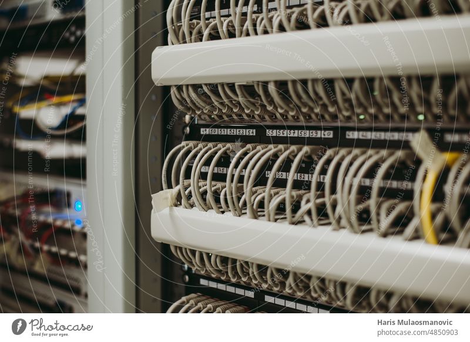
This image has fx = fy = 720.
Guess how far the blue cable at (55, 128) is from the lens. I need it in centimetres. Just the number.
106.3

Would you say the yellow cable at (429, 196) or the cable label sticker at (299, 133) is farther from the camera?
cable label sticker

